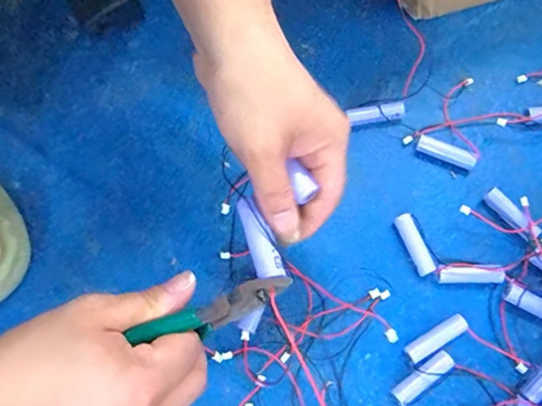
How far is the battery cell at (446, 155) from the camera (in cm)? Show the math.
Endpoints: (417, 141), (475, 164)
Real span ≈ 5.2 cm
Span in pixels = √((475 − 417)² + (164 − 141)²) = 62 px
Focal length ≈ 490 px
Depth = focal length × real span ÷ span in pixels = 490 × 5.2 ÷ 62 = 41.1 cm
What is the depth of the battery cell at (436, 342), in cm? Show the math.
Endpoints: (408, 356), (465, 319)
Real span ≈ 5.0 cm
Span in pixels = √((465 − 408)² + (356 − 319)²) = 68 px
Depth = focal length × real span ÷ span in pixels = 490 × 5.0 ÷ 68 = 36.0 cm
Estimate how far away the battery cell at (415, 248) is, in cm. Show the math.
Endpoints: (400, 214), (430, 274)
Real span ≈ 5.2 cm
Span in pixels = √((430 − 400)² + (274 − 214)²) = 67 px
Depth = focal length × real span ÷ span in pixels = 490 × 5.2 ÷ 67 = 38.0 cm
